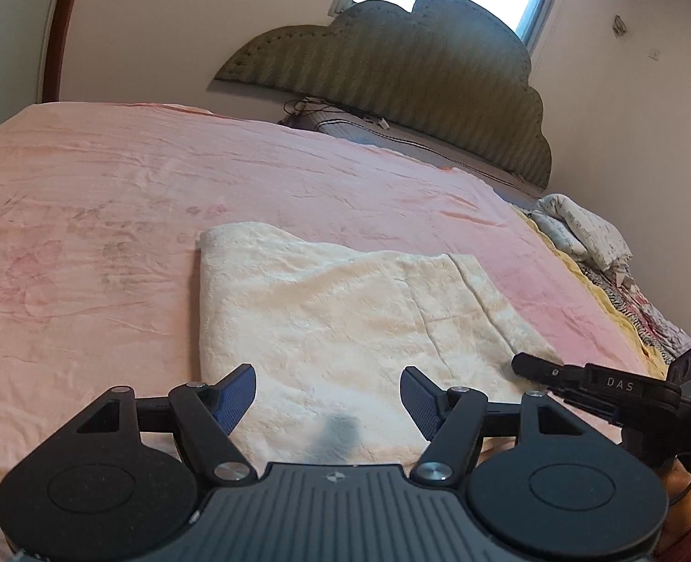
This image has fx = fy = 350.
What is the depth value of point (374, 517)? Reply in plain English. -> Point (374, 517) is at a depth of 5.0cm.
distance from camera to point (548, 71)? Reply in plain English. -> The scene depth at point (548, 71) is 151.4cm.
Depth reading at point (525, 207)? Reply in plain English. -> The camera sees point (525, 207) at a depth of 125.2cm.
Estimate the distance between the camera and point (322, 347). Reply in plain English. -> The distance from the camera to point (322, 347) comes out to 24.6cm.
